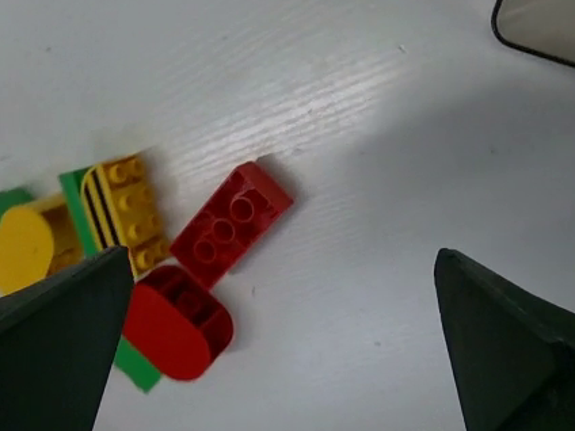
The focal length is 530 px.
If the red lego at (250, 199) and the yellow lego at (117, 191) swapped places, would the red lego at (250, 199) end up farther left in the picture?
Answer:
yes
If the red lego at (250, 199) should be pushed toward the yellow lego at (117, 191), do the fingers go on its left or right side in the camera image?
Answer:
right
